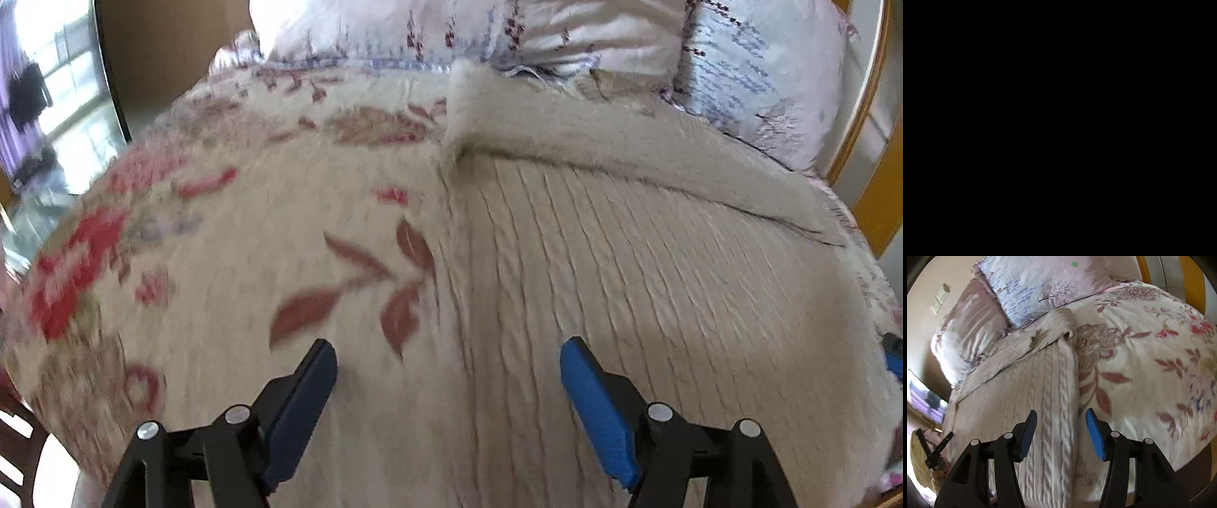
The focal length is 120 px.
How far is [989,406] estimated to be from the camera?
20.0 cm

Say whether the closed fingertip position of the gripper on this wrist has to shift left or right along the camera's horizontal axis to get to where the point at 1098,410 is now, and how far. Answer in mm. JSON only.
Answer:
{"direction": "right", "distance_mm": 37}

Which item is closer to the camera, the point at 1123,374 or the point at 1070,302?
the point at 1123,374

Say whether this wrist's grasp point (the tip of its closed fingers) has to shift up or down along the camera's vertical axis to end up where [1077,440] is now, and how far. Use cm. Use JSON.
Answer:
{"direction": "down", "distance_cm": 2.2}

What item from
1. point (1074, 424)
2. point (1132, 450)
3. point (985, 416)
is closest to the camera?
point (1132, 450)

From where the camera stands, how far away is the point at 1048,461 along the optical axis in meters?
0.103

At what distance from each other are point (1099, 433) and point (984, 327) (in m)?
0.488

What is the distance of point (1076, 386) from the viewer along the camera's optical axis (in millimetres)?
140

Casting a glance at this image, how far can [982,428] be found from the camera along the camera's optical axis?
0.570 feet

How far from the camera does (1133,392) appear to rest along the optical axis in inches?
4.31

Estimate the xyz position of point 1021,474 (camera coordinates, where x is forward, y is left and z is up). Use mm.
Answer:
(104, 48, -111)

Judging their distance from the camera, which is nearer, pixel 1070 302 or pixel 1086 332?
pixel 1086 332

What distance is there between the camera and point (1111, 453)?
6.1 cm

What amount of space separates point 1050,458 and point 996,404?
144 millimetres

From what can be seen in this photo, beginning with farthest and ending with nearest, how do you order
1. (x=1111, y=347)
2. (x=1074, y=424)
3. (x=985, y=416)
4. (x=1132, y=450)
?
1. (x=985, y=416)
2. (x=1111, y=347)
3. (x=1074, y=424)
4. (x=1132, y=450)

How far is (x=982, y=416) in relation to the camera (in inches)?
7.67

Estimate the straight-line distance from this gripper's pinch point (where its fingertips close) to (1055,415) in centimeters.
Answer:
0.8

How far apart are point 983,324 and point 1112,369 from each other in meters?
0.465

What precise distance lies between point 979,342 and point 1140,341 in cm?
50.1

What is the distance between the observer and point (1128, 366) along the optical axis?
0.424 ft

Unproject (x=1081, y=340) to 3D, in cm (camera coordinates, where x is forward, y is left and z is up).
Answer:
(19.8, -3.5, 7.3)

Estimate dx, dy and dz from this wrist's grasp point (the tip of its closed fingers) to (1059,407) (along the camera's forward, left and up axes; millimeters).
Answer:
(4, 3, 7)

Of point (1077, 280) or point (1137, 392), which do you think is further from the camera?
point (1077, 280)

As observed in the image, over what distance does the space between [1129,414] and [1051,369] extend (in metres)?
0.124

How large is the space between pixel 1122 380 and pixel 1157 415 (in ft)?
0.187

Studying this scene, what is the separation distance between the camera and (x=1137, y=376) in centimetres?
11.6

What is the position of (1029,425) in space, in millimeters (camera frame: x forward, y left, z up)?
(90, 26, -36)
